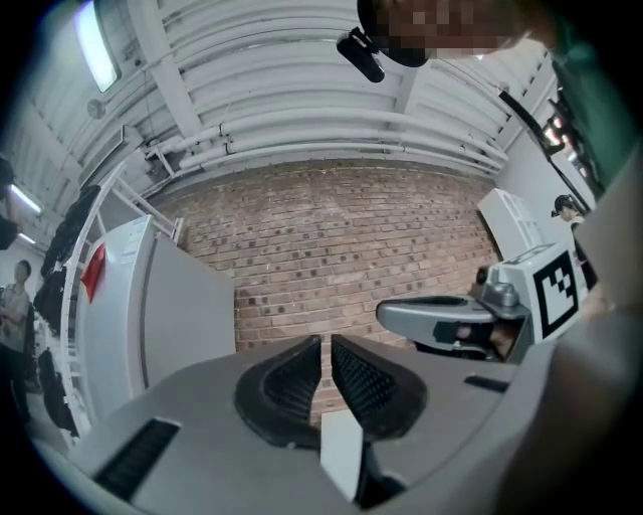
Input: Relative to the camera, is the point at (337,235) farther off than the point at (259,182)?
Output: No
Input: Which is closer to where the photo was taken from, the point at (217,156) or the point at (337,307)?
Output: point at (337,307)
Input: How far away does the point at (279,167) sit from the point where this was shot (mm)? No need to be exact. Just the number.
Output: 1200
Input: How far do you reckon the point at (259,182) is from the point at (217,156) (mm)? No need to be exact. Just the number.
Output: 434
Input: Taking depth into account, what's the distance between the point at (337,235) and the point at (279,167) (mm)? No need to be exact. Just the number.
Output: 854
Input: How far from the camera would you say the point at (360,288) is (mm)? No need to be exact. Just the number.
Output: 830
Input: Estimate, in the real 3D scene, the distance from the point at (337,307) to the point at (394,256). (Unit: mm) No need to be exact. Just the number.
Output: 477
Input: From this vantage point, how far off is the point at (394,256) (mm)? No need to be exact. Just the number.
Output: 905
